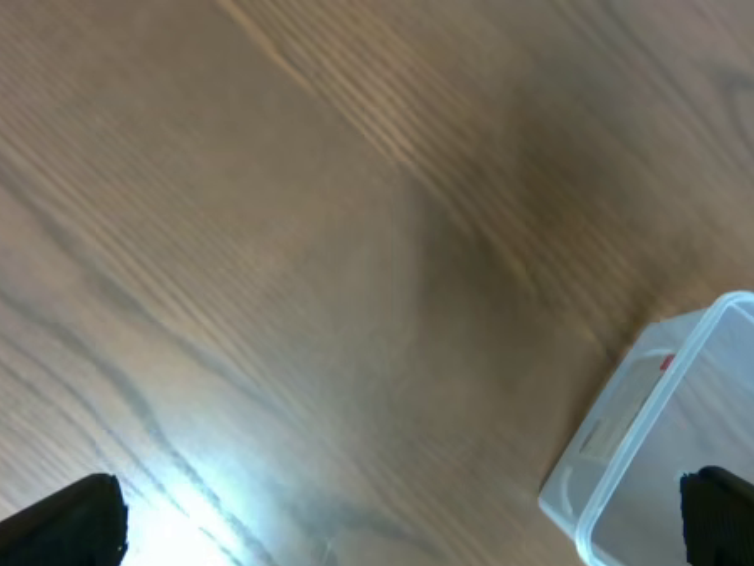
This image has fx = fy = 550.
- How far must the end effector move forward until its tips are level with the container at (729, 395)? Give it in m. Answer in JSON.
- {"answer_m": 0.273}
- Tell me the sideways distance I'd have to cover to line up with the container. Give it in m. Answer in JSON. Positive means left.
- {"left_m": -0.236}
